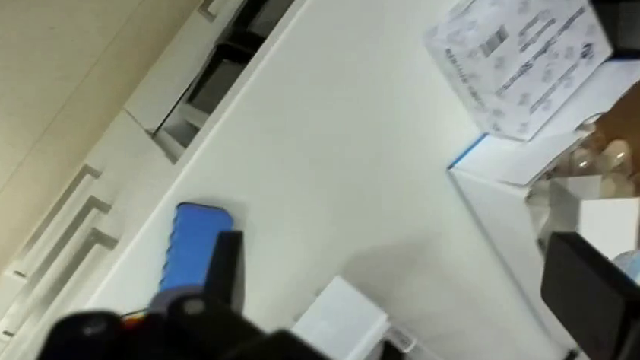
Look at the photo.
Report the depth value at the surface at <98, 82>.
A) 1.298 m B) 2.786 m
A
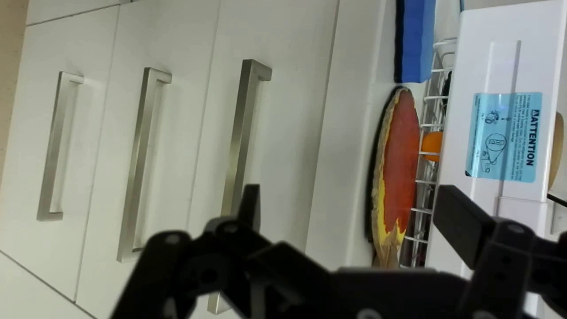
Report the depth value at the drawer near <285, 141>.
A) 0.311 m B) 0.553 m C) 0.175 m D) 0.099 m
A
